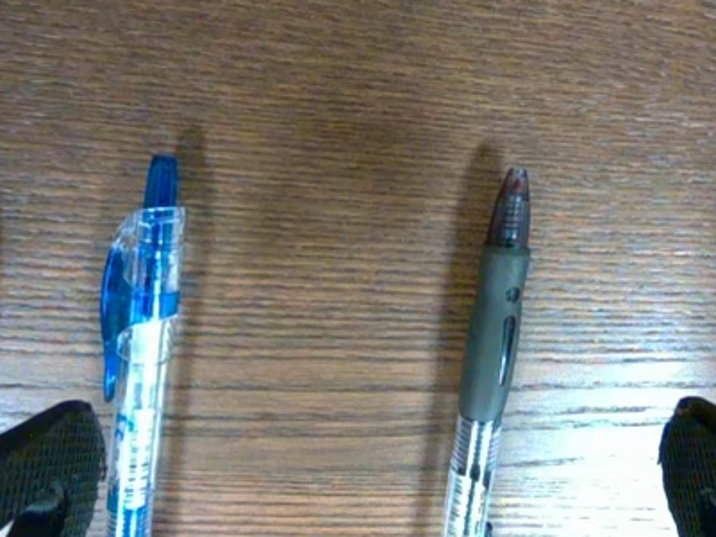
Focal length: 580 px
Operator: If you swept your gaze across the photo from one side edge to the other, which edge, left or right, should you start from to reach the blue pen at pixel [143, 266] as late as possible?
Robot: right
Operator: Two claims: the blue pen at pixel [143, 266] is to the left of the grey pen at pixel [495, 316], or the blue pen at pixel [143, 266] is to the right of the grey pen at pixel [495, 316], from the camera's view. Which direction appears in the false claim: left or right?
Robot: right
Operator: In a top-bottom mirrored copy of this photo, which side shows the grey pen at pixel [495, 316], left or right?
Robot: right
